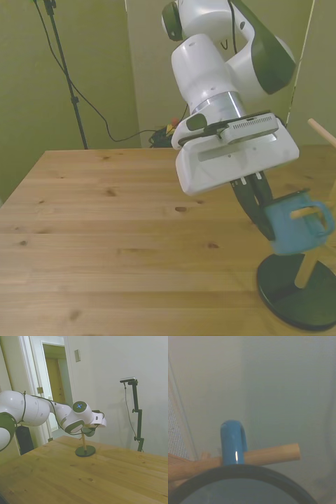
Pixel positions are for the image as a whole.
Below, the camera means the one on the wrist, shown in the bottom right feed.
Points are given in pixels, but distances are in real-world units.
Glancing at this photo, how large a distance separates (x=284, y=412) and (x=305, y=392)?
107 mm

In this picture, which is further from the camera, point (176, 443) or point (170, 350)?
point (176, 443)

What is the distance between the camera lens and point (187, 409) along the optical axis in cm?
95.3

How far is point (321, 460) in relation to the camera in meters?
0.690

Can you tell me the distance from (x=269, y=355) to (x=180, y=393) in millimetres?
474

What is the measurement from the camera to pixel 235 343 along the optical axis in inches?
25.70

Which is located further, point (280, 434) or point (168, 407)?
point (168, 407)

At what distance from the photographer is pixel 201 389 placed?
834mm

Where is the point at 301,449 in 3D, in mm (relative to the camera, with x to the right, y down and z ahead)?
(164, 97, 709)

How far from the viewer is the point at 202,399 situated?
86.0cm

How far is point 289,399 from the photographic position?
2.107 ft

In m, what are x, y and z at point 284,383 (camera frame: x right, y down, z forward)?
(0.095, -0.107, 0.625)

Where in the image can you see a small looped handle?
(232, 440)

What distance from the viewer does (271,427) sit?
29.02 inches

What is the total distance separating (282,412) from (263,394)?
8.4 cm

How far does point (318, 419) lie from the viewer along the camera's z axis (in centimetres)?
62.1

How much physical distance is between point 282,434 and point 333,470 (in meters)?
0.199

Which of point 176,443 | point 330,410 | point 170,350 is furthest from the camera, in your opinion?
point 176,443
